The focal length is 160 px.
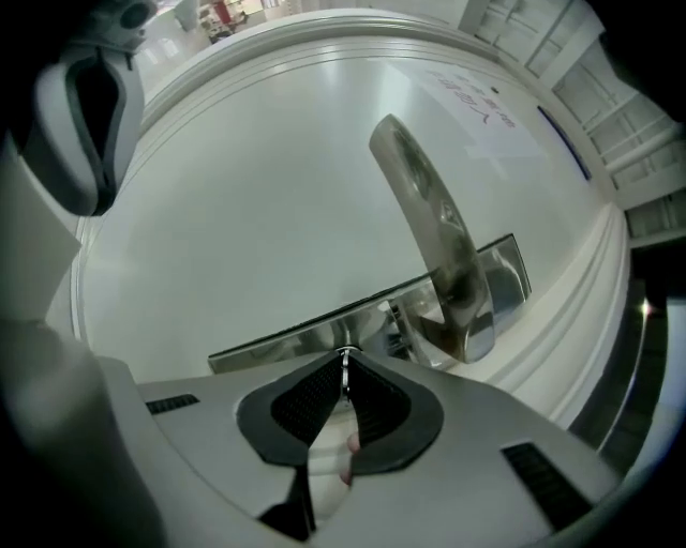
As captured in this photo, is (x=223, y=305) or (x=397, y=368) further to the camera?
(x=223, y=305)

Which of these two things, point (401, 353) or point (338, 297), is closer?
point (401, 353)

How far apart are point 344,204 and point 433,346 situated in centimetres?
13.4

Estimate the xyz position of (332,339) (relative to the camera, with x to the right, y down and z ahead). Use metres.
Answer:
(-0.009, 0.049, 0.114)

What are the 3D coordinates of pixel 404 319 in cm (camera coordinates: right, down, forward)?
(4.3, 3.3, 10.9)

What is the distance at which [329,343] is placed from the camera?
114mm

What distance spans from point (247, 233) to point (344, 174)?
0.107 meters

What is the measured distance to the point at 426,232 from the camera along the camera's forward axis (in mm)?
68

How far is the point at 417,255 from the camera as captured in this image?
12.9 cm

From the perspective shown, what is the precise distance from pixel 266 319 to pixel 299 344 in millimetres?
37

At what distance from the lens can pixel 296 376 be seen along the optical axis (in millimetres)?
72

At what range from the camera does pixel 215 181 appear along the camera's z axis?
14.3 centimetres

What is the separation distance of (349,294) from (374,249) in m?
0.042

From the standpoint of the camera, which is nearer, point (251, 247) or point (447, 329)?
point (447, 329)

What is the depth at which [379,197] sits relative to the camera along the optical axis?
0.135 m

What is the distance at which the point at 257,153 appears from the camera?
0.144m

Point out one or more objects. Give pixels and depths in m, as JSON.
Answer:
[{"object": "handle", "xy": [435, 230], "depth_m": 0.065}, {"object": "thin metal key", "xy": [344, 368], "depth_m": 0.102}, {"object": "lock plate", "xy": [311, 340], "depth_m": 0.116}]

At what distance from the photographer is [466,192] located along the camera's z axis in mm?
133
